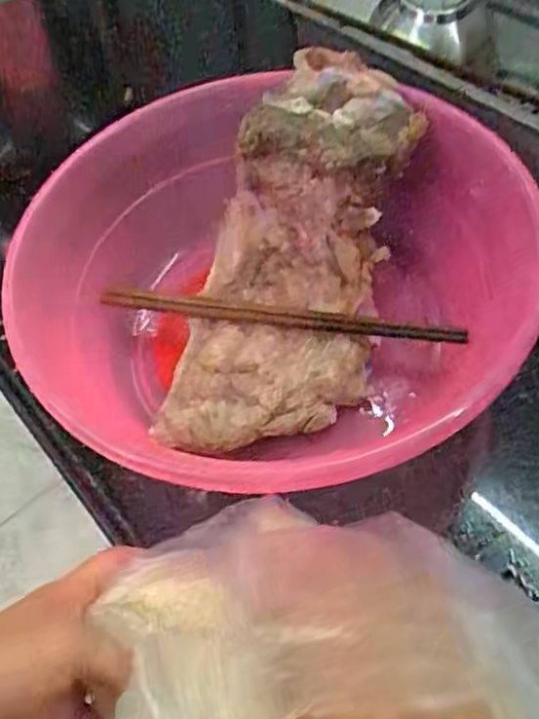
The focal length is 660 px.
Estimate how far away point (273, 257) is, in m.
0.39
